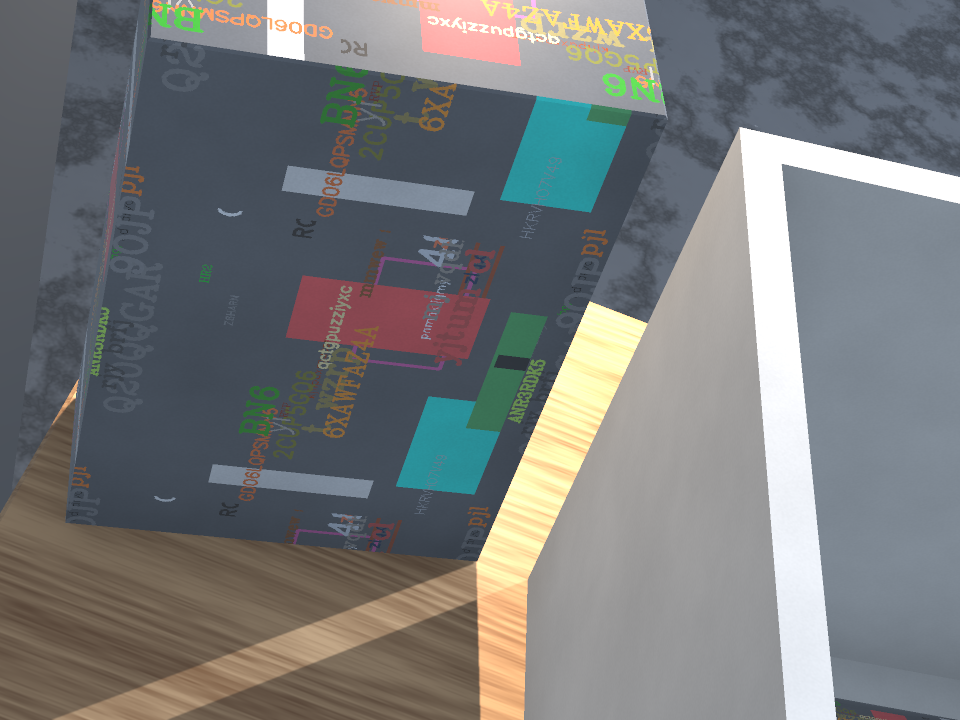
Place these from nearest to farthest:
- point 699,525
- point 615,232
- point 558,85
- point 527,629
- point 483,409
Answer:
point 699,525, point 558,85, point 615,232, point 483,409, point 527,629

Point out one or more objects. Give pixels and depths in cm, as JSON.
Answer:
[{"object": "box", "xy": [350, 261], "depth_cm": 58.8}]

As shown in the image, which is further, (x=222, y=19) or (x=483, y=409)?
(x=483, y=409)

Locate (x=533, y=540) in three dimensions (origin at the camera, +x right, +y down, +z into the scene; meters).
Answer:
(0.019, 0.066, 0.721)

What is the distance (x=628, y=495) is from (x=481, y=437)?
79mm

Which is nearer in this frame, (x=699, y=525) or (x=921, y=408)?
(x=699, y=525)

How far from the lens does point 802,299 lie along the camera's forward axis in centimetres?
58.4

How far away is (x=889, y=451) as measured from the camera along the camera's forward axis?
633 millimetres

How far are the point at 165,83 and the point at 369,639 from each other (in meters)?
0.226

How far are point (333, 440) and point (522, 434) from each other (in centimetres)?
6.2

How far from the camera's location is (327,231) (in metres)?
0.578

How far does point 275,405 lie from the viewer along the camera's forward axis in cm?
63.5

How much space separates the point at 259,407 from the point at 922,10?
2111mm

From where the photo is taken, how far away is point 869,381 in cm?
60.9

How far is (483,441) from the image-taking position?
65.6cm

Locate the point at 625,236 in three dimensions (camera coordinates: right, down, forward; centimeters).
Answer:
(15.8, -13.4, 215.1)

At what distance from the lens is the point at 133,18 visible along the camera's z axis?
218.2cm

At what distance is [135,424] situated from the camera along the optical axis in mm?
638
